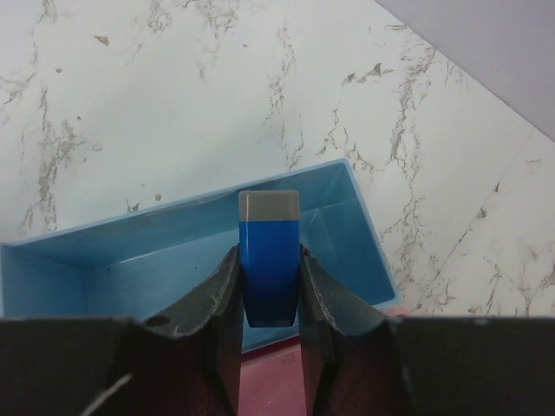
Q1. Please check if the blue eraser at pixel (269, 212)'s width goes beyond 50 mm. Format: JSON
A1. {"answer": false}

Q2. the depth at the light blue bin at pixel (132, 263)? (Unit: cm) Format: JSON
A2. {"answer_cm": 21.8}

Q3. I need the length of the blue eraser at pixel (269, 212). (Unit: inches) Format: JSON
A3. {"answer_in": 2.0}

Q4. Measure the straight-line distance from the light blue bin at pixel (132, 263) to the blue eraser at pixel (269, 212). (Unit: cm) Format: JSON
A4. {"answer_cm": 13.6}

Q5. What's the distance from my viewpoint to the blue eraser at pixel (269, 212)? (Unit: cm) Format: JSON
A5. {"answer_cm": 12.2}

